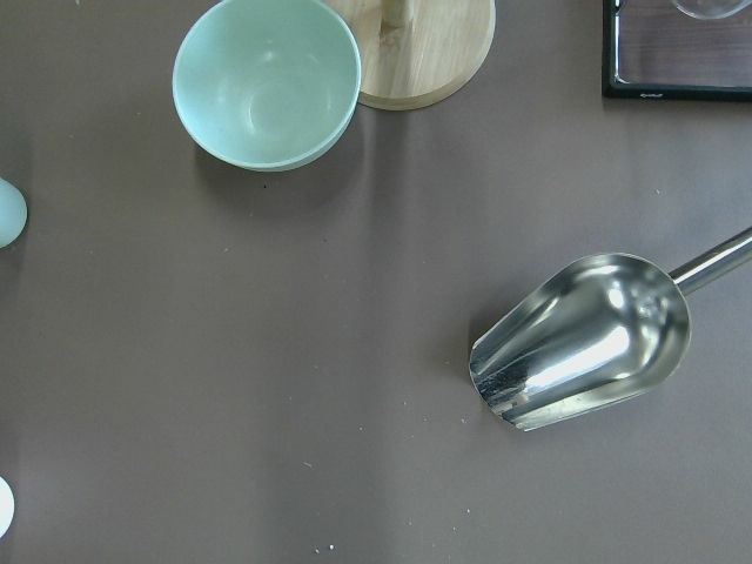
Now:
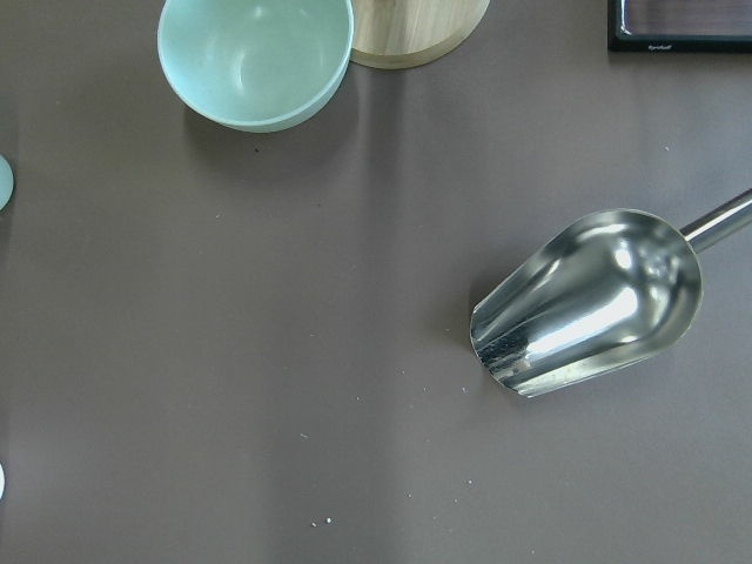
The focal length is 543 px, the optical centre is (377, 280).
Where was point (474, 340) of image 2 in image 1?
[473, 373]
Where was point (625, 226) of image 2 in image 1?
[617, 268]
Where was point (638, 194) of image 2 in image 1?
[630, 235]
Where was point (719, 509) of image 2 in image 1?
[706, 539]
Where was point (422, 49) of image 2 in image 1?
[425, 93]
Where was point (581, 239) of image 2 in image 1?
[576, 279]
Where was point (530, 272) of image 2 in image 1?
[529, 308]
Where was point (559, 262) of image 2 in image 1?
[557, 300]
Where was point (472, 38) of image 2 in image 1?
[473, 82]
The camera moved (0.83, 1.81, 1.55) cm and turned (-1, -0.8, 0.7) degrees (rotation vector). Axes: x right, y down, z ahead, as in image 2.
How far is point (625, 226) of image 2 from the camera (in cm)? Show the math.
Same point in image 1: (617, 268)
Lens distortion: small
Corrected for the turn = (617, 268) rotated by (1, 0.8, -0.7) degrees = (626, 255)
Parallax in y = 255 - 226 = 29 px
Pixels from centre = 255 - 280 = -25 px
Depth = (focal length · move down - pixels from centre · move ahead) / parallax = (543 · 1.81 - (-25) · 1.55) / 29 = (982.83 - (-38.75)) / 29 = 1021.58 / 29 = 35.2 cm
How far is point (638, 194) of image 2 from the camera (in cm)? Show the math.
Same point in image 1: (630, 235)
Lens distortion: small
Corrected for the turn = (630, 235) rotated by (1, 0.8, -0.7) degrees = (639, 222)
Parallax in y = 222 - 194 = 28 px
Pixels from centre = 222 - 280 = -58 px
Depth = (focal length · move down - pixels from centre · move ahead) / parallax = (543 · 1.81 - (-58) · 1.55) / 28 = (982.83 - (-89.9)) / 28 = 1072.73 / 28 = 38.3 cm
